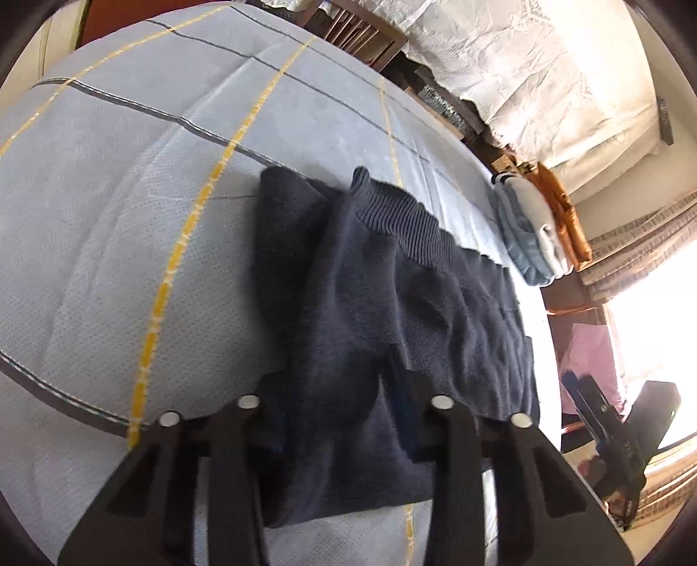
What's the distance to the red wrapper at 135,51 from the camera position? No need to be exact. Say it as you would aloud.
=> No red wrapper in this image.
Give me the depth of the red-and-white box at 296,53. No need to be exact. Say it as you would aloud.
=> Not in frame.
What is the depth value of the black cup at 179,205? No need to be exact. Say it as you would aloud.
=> Not in view.
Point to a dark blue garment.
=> 392,296
